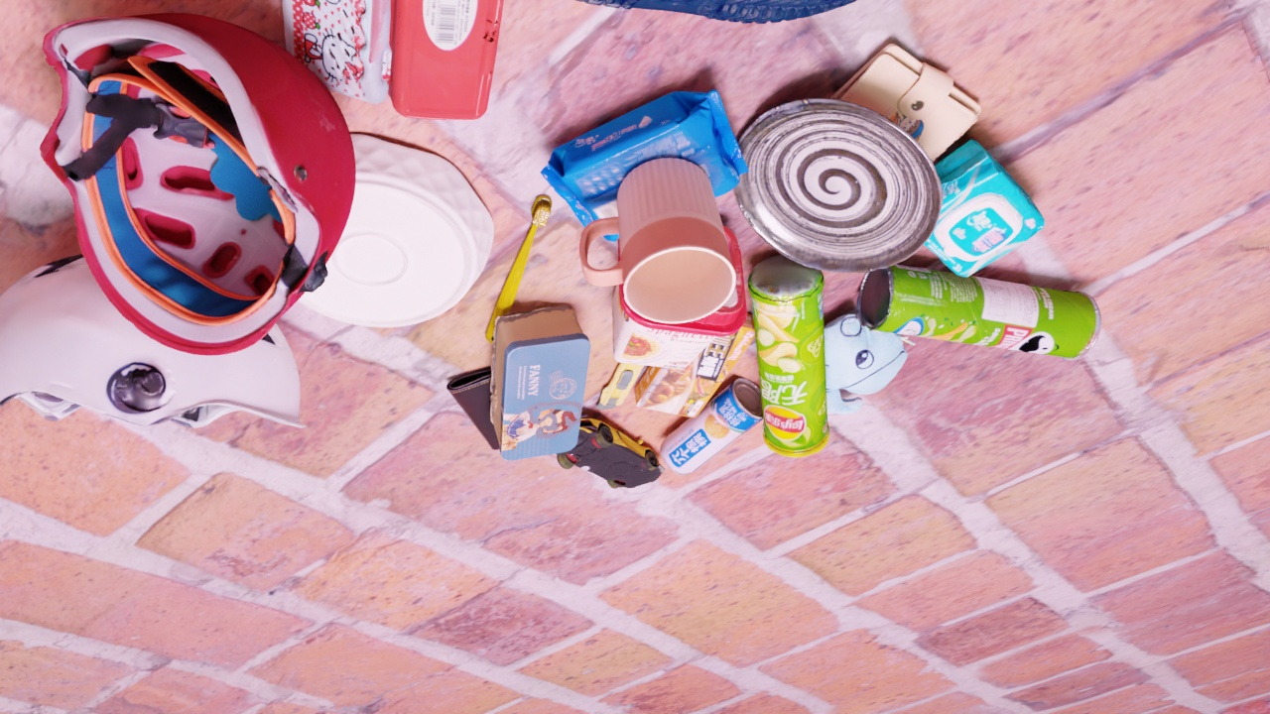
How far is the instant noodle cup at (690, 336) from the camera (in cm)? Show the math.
Opposite edges: (612, 346), (744, 276)
True size across the view ≈ 13.8 cm
Size in pixels = sqrt((744 - 612)^2 + (346 - 276)^2) = 149 px
Focal length ≈ 910 px
Depth = focal length * true size / size in pixels = 910 * 13.8 / 149 = 84.3 cm
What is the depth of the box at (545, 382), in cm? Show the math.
Opposite edges: (538, 308), (538, 457)
True size across the view ≈ 15.1 cm
Size in pixels = 457 - 308 = 149 px
Depth = focal length * true size / size in pixels = 910 * 15.1 / 149 = 92.2 cm
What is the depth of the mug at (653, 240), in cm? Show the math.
Opposite edges: (663, 157), (663, 324)
True size across the view ≈ 13.0 cm
Size in pixels = 324 - 157 = 167 px
Depth = focal length * true size / size in pixels = 910 * 13.0 / 167 = 70.8 cm
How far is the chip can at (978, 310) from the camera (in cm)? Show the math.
Opposite edges: (858, 295), (1099, 327)
True size across the view ≈ 24.2 cm
Size in pixels = sqrt((1099 - 858)^2 + (327 - 295)^2) = 243 px
Depth = focal length * true size / size in pixels = 910 * 24.2 / 243 = 90.6 cm
